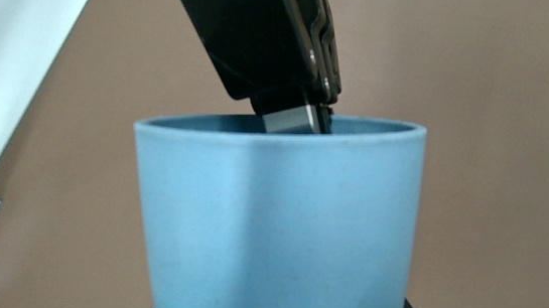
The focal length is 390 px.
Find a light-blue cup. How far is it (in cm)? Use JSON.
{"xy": [280, 235], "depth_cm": 9.6}
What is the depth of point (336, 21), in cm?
64.6
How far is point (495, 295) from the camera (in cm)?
52.6
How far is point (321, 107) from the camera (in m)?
0.134
